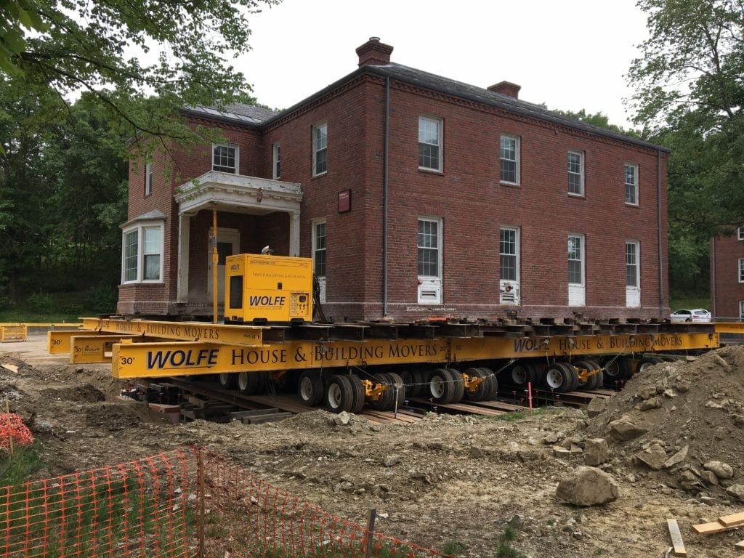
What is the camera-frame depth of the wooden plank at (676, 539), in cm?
480.1
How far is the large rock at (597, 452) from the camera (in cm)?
694.1
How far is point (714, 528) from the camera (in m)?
4.93
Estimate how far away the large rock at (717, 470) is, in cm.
613.7
